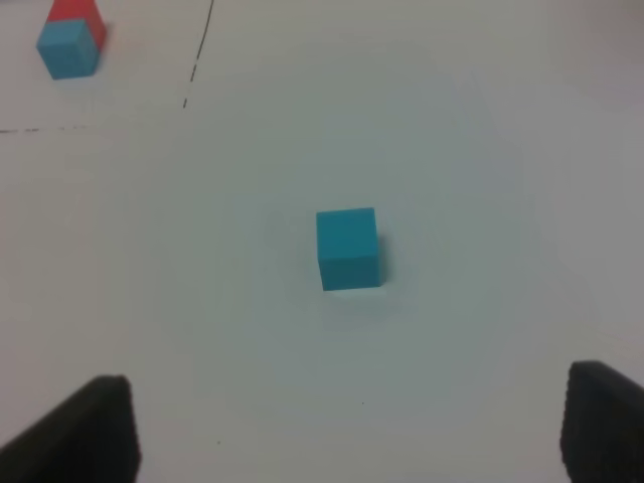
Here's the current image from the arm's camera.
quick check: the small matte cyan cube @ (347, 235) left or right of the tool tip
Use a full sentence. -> Aligning the TCP with the small matte cyan cube @ (347, 235) requires a shift to the right.
